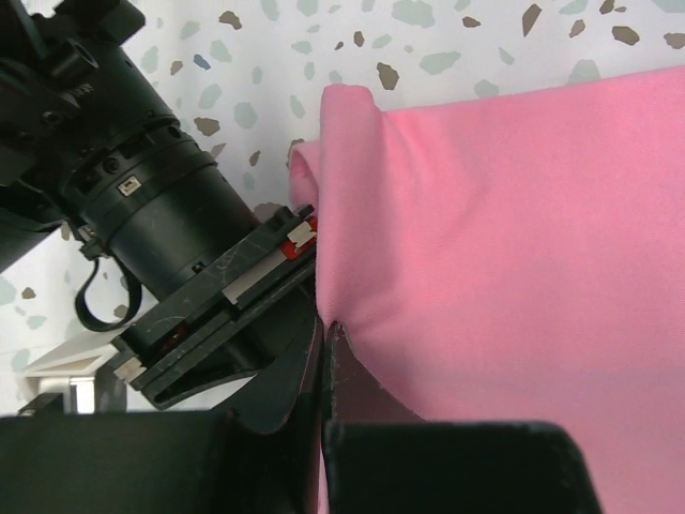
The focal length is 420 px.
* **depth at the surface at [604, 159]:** 19 centimeters
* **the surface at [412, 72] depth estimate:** 24 centimeters
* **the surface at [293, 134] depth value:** 25 centimeters
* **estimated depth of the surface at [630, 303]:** 18 centimeters
